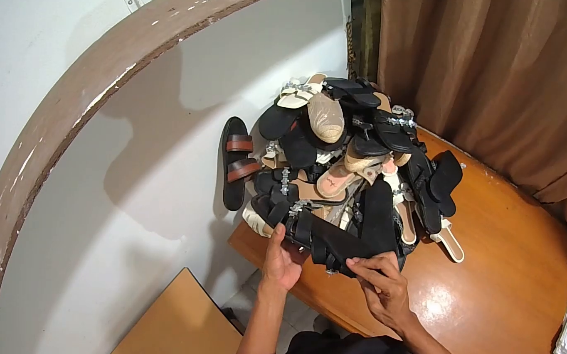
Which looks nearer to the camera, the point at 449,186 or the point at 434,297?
the point at 434,297

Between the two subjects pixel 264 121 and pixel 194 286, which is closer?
pixel 264 121

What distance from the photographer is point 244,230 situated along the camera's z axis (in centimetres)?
83.2

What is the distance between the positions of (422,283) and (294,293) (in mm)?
397

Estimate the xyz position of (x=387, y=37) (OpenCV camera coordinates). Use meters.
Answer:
(0.318, -0.457, 0.686)

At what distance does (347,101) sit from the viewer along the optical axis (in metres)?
0.696

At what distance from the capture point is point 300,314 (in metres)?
1.290

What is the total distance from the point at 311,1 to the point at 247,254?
0.803 m

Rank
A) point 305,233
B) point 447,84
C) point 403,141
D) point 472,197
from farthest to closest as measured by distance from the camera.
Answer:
point 472,197 > point 447,84 > point 403,141 > point 305,233

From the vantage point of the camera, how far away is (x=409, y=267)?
2.163 ft

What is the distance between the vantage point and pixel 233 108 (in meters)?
0.679

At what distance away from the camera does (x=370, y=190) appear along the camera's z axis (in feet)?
2.367

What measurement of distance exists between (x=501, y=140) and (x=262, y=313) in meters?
0.902

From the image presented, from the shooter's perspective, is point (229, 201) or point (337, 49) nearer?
point (229, 201)

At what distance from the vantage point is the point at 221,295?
4.285 ft

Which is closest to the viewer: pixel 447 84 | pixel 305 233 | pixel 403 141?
pixel 305 233

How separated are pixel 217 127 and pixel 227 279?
2.994 feet

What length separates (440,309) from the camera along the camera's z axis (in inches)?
22.83

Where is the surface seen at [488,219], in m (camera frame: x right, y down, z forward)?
(0.705, 0.138, 0.667)

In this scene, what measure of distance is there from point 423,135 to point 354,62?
39.3 cm

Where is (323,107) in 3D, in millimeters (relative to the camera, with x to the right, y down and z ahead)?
(101, -182, 649)

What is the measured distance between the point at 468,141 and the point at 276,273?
841 millimetres

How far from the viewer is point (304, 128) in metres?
0.701
